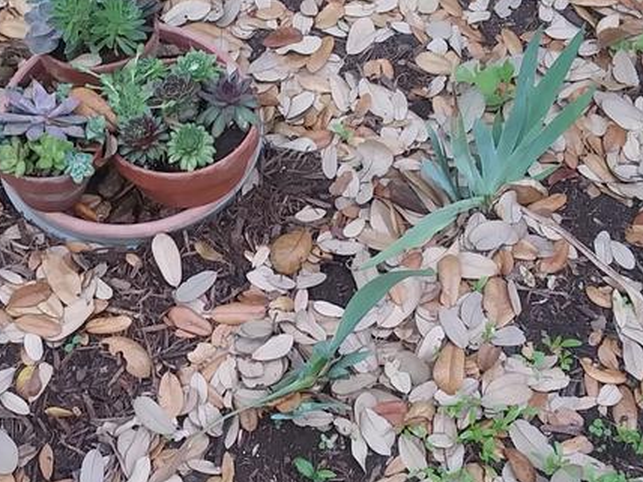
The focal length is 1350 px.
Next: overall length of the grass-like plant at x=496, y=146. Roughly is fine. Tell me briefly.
around 0.3 m
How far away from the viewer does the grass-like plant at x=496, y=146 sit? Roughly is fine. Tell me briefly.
The grass-like plant at x=496, y=146 sits about 1.5 m away.
